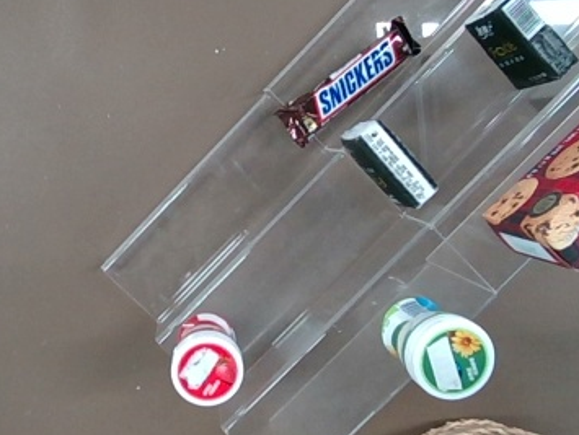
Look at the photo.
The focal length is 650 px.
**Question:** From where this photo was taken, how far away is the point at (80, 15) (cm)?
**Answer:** 57.3 cm

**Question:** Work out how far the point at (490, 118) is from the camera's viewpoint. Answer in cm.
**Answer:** 62.4 cm

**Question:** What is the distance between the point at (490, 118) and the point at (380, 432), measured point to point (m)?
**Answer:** 0.316 m

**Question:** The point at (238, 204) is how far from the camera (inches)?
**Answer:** 23.8 in

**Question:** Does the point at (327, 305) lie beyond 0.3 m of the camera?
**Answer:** yes

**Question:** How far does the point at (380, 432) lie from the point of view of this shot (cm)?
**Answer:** 64.3 cm

